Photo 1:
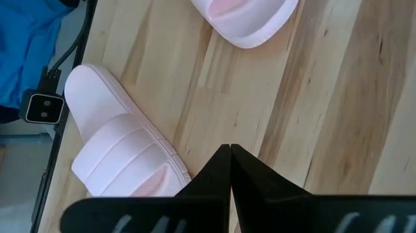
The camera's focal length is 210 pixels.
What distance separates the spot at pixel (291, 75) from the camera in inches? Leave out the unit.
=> 7.7
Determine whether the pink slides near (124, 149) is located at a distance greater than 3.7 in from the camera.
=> Yes
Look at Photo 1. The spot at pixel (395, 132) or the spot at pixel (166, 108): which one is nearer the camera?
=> spot at pixel (395, 132)
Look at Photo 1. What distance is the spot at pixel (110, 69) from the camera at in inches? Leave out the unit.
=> 12.1
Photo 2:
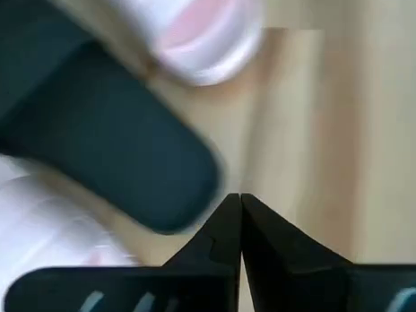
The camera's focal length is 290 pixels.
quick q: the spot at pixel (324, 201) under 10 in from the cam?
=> Yes
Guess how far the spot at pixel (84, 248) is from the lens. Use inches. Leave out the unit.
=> 7.5
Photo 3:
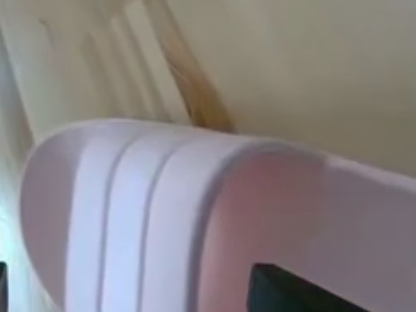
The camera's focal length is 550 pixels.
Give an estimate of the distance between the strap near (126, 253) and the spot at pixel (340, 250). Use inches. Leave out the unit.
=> 2.6
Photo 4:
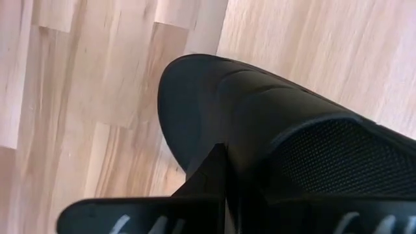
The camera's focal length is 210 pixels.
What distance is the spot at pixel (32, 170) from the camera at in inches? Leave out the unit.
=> 9.8
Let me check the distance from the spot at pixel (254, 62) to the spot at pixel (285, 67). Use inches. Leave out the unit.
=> 1.3
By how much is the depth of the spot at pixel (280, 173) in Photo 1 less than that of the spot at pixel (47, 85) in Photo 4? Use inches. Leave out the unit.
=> 1.7
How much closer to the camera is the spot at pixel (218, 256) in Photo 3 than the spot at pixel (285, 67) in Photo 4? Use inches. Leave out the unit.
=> 2.3
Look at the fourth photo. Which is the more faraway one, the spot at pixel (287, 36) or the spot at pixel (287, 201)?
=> spot at pixel (287, 36)
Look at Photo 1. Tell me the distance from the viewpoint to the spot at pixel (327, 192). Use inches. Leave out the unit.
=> 6.8
